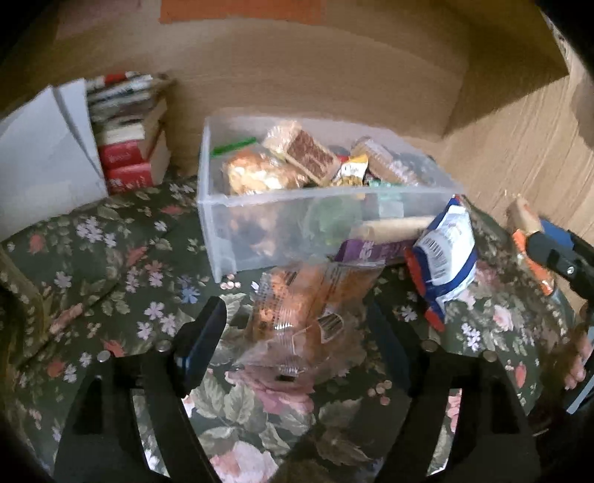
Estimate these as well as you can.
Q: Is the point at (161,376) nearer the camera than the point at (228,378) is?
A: Yes
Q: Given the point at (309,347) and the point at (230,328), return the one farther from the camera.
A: The point at (230,328)
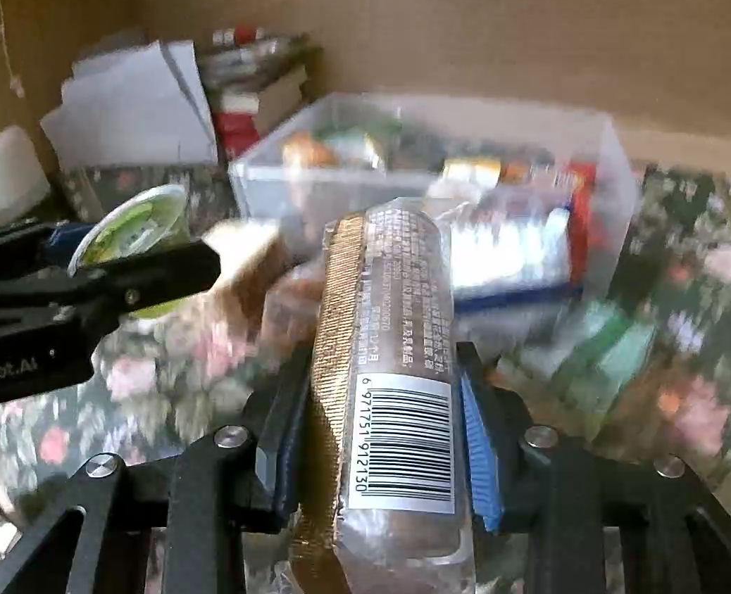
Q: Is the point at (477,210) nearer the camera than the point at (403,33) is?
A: Yes
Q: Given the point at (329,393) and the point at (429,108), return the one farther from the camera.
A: The point at (429,108)
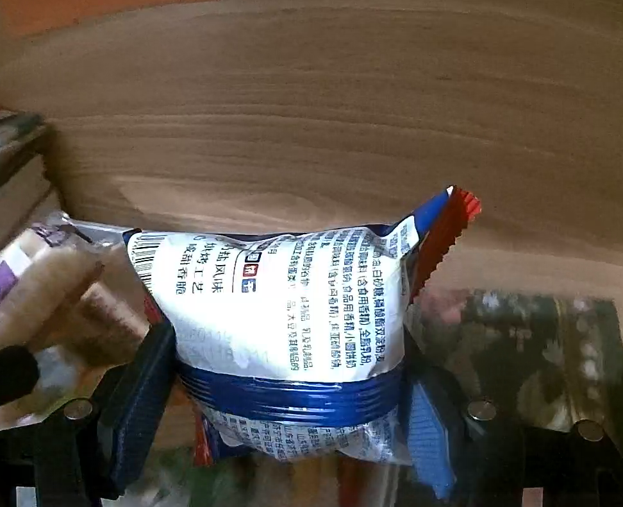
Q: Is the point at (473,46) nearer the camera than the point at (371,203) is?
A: Yes
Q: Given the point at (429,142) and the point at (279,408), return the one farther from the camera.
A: The point at (429,142)
